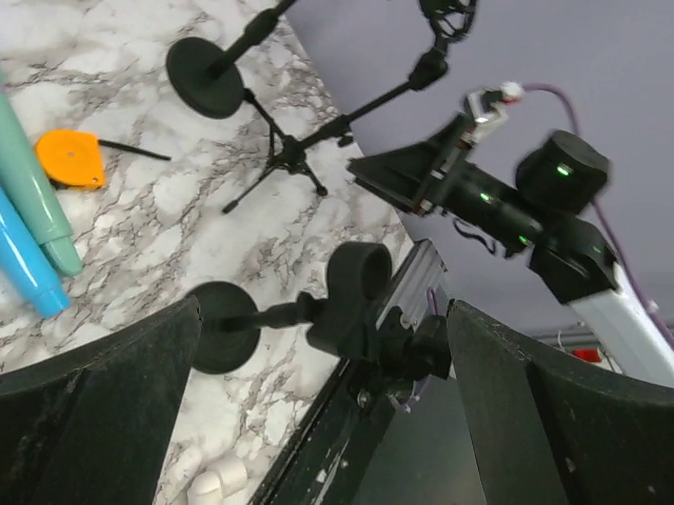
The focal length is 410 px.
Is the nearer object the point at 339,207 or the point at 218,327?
the point at 218,327

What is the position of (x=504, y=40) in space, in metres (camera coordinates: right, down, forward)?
(0.251, -0.330, 0.621)

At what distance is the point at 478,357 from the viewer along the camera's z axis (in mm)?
116

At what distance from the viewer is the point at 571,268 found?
0.412m

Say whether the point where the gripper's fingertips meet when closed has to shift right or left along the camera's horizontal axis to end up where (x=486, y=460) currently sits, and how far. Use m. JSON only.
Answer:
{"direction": "right", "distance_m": 0.046}

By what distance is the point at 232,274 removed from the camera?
525mm

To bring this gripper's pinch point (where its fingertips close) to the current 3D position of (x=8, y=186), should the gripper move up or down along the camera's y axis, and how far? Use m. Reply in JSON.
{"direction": "up", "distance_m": 0.080}

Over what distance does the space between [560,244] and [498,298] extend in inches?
19.96

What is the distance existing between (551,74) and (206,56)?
1.648 feet

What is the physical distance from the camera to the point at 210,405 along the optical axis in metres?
0.467

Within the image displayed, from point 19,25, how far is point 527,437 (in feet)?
1.800

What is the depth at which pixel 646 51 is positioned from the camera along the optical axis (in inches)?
21.82

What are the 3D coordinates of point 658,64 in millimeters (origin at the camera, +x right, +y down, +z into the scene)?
(435, -263, 557)

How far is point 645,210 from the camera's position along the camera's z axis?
66.4cm

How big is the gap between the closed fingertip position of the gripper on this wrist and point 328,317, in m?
0.192

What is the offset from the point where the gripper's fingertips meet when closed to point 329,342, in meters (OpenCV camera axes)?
(-0.002, 0.047, 0.172)

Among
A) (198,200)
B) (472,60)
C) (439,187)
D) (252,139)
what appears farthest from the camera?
(472,60)

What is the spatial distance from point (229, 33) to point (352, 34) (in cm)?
22.3

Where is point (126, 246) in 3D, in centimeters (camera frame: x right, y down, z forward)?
(-22.7, -1.2, 43.7)

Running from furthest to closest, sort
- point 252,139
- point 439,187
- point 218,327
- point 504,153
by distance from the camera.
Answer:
point 504,153 > point 252,139 > point 218,327 > point 439,187

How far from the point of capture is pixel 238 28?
2.040 feet

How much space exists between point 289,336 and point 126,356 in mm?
480

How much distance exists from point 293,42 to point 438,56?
1.291 feet

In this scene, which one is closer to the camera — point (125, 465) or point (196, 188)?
point (125, 465)

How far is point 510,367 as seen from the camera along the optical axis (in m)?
0.094

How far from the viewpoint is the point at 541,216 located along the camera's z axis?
0.426 metres

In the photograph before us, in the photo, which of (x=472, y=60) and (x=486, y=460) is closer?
(x=486, y=460)
